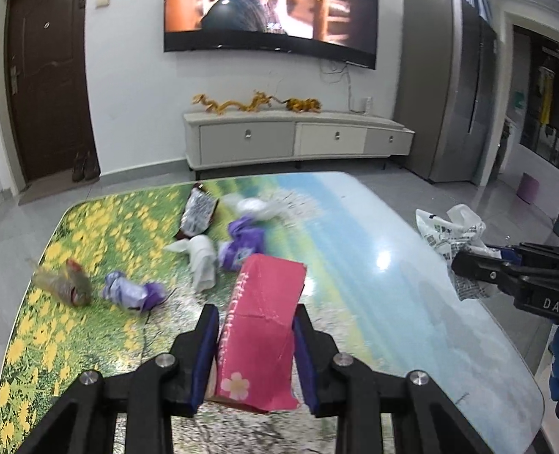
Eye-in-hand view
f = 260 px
distance from pixel 431,222 to the pink packet at 260,335 is roughly 17.4cm
The pink packet at 260,335 sits 9.7cm from the camera.
The camera is separated from pixel 423,61 by 162.2cm.
Looking at pixel 431,222 and pixel 332,192, the one further back is pixel 332,192.
The z-distance from the camera to pixel 405,255 is 33.8cm.
